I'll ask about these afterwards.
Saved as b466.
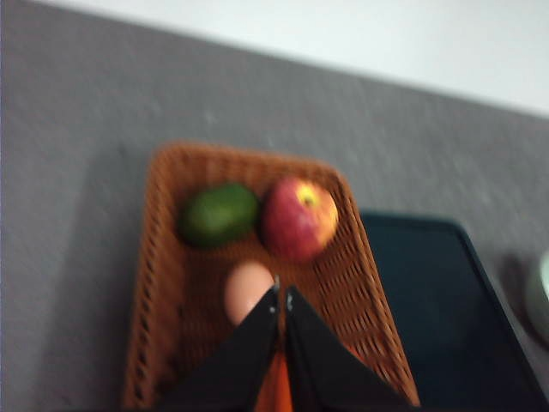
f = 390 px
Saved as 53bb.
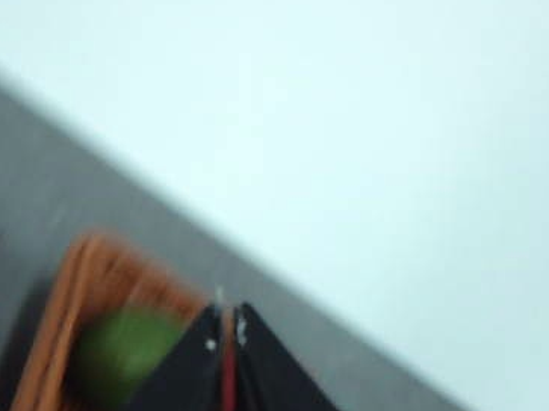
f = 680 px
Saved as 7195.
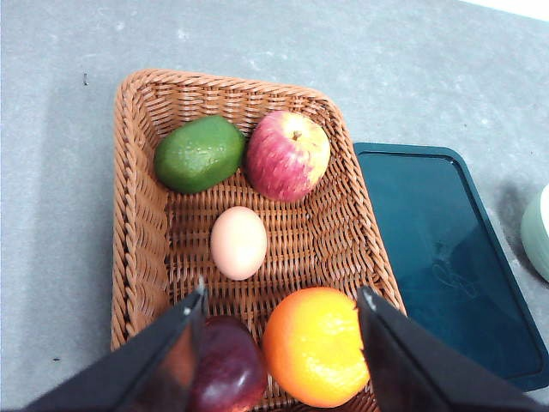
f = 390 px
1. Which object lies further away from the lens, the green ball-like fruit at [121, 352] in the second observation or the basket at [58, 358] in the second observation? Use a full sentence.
Between the green ball-like fruit at [121, 352] in the second observation and the basket at [58, 358] in the second observation, the greater distance from the camera belongs to the green ball-like fruit.
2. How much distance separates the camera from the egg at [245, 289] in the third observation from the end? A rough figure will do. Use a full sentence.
The egg at [245, 289] in the third observation from the end appears at a camera distance of 12 inches.
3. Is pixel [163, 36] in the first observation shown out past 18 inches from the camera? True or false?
true
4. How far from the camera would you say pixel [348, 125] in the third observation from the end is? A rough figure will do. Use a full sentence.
The distance between the lens and pixel [348, 125] in the third observation from the end is 23 inches.
